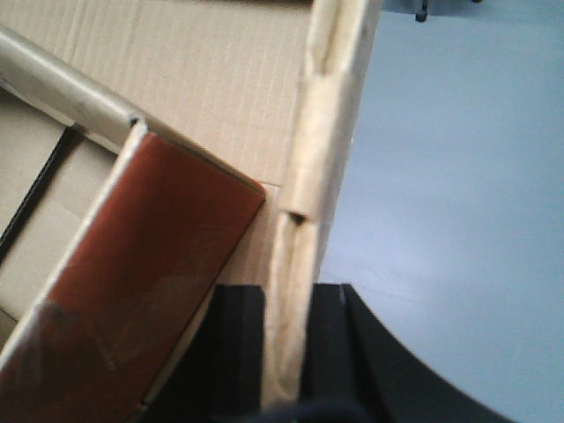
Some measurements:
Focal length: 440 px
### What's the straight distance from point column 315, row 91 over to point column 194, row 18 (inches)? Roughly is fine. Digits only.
9

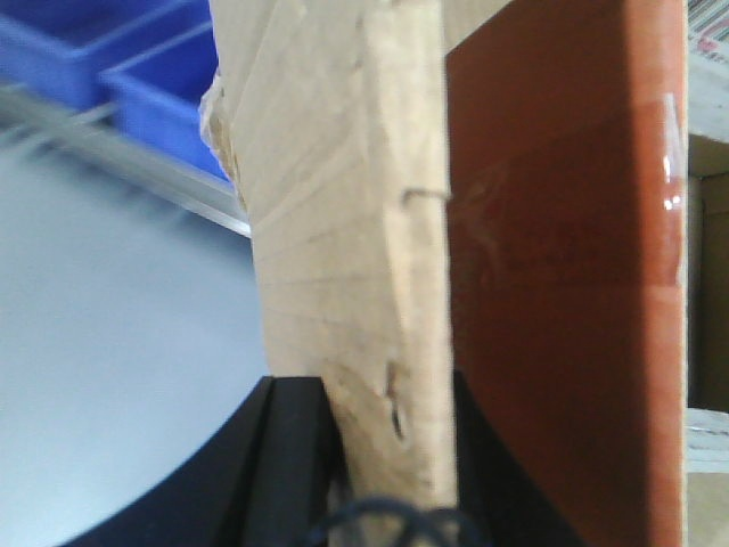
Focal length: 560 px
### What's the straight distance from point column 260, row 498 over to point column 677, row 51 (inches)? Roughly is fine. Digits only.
4

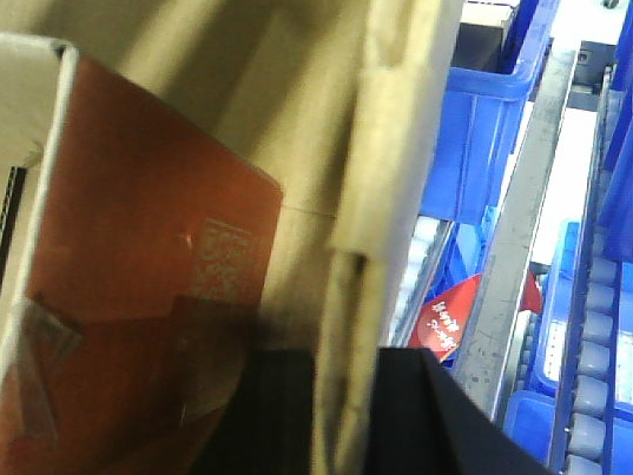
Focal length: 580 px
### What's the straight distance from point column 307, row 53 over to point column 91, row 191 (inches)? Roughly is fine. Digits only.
7

